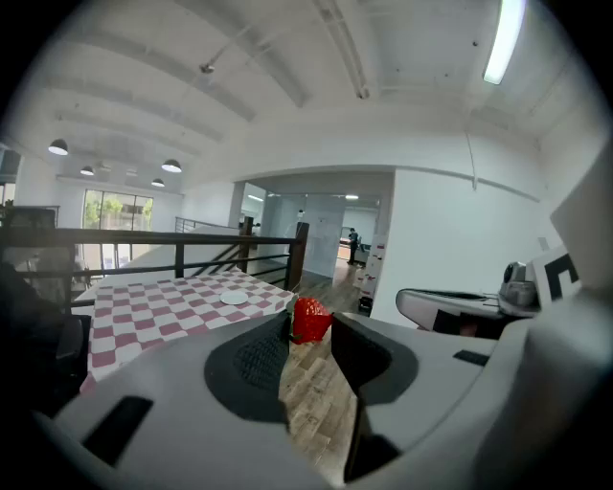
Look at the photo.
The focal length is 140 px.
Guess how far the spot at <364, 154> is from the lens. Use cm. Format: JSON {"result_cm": 168.9}
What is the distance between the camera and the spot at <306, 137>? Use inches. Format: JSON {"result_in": 81.7}
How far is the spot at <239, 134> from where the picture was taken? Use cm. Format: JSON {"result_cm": 291.3}
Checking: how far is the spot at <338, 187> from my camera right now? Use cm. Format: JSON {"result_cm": 358.4}
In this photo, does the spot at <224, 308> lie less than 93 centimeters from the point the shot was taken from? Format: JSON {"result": true}
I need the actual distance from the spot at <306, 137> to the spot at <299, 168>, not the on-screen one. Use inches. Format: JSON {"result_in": 22.5}
